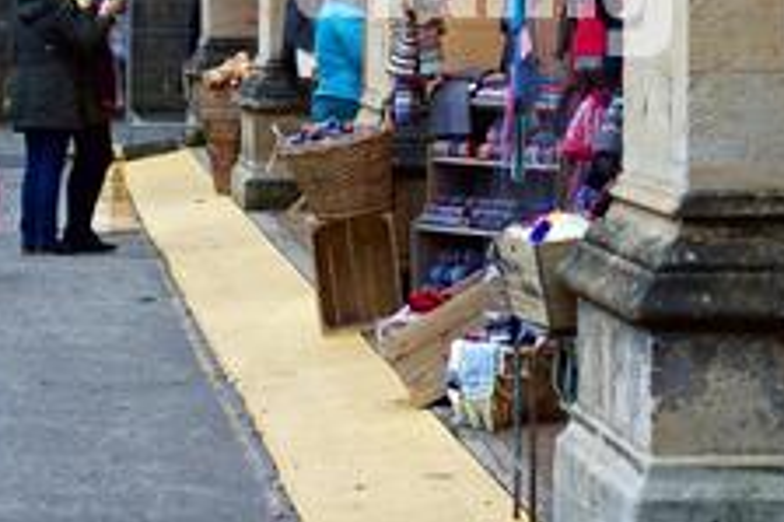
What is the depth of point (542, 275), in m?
10.359
